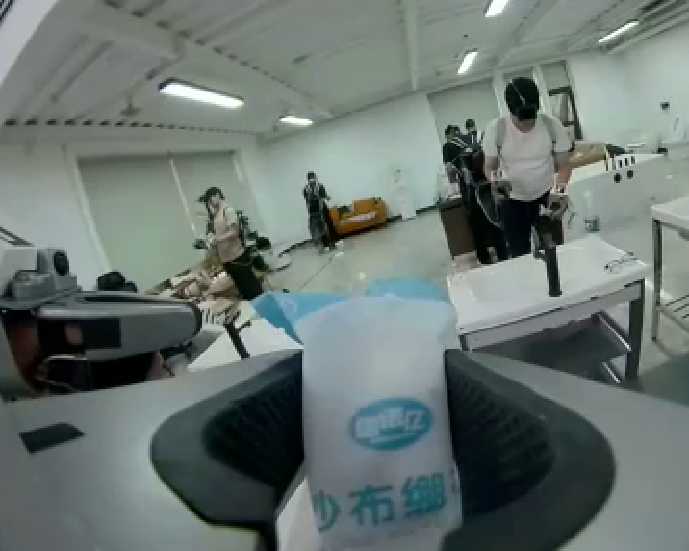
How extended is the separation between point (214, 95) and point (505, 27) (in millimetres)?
4507

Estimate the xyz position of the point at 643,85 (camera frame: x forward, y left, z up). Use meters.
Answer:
(3.337, -6.123, 3.575)

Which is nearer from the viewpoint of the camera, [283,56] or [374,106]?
[283,56]

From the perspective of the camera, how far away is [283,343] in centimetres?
132.6

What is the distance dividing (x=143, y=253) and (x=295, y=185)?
122.48 inches

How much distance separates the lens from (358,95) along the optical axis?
496.0 centimetres

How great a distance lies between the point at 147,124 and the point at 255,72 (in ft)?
6.549

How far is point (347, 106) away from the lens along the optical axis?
16.740 ft

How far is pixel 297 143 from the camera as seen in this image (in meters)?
5.514

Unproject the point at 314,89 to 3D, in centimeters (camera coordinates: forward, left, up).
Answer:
(430.7, 57.6, 308.0)

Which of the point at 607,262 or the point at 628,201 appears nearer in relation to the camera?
the point at 607,262

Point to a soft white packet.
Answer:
(372, 472)

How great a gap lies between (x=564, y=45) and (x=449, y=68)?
2.501 meters

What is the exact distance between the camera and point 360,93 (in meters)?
4.890

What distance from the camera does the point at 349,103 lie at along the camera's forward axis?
199.31 inches

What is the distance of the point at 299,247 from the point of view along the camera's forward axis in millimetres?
6369

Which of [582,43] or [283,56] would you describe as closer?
[283,56]

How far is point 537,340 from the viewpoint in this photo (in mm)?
1179
